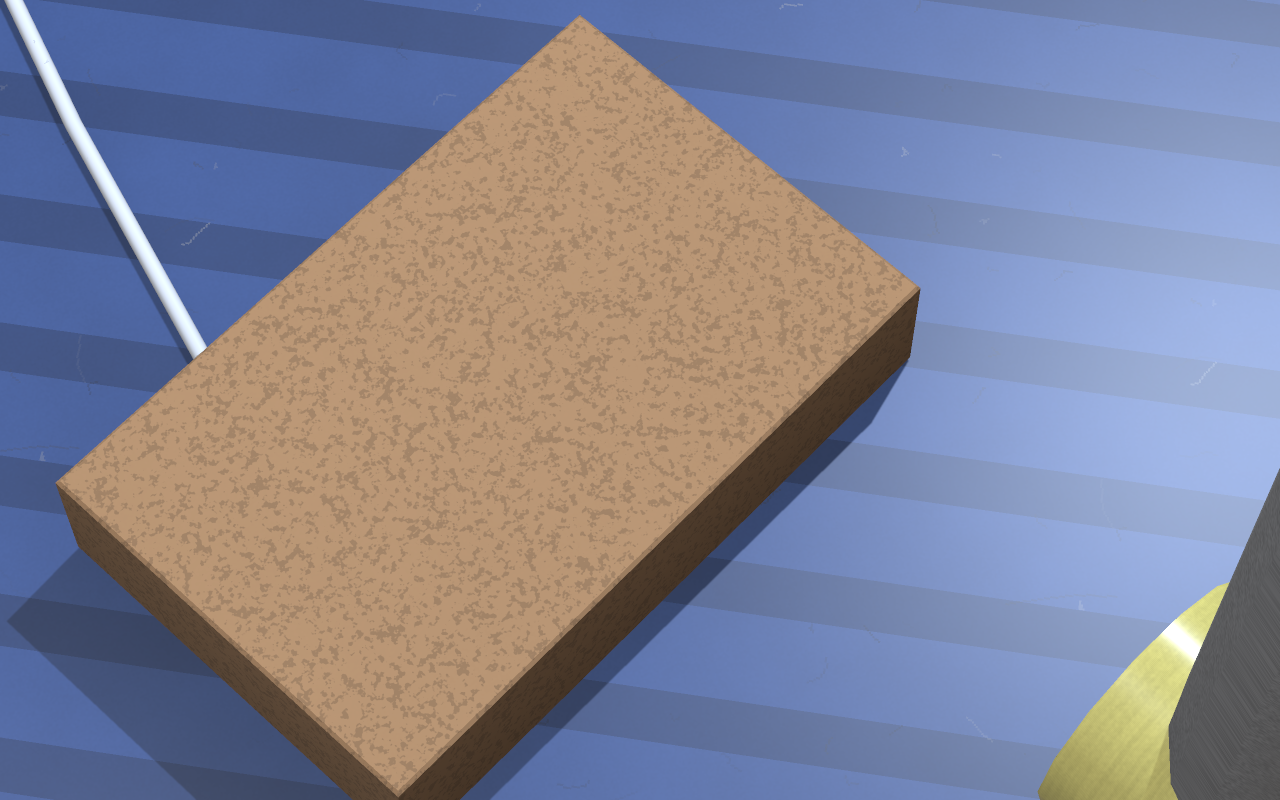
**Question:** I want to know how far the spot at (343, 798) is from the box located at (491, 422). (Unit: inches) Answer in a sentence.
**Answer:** The estimated distance from the box located at (491, 422) to the spot at (343, 798) is 3 inches.

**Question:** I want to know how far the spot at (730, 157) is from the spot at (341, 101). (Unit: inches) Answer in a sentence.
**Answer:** The estimated distance from the spot at (341, 101) to the spot at (730, 157) is 4 inches.

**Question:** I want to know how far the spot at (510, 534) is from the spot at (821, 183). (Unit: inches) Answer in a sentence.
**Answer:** The estimated distance from the spot at (821, 183) to the spot at (510, 534) is 5 inches.

